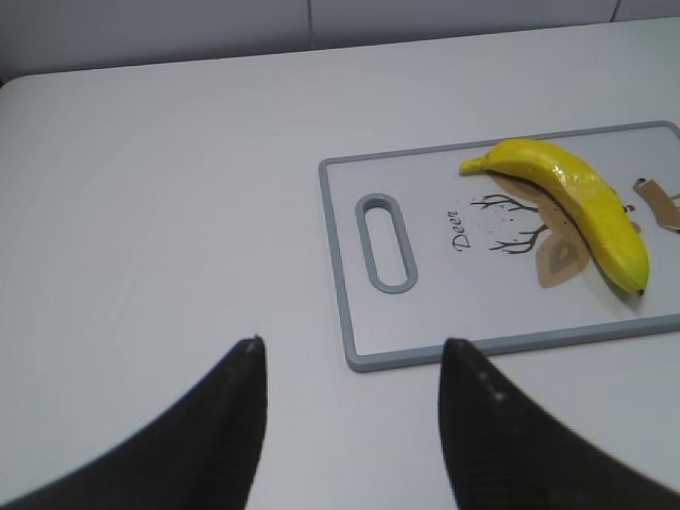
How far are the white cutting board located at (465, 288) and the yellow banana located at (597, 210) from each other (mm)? That's roughly 122mm.
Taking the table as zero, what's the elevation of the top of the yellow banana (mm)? It reaches 36mm.
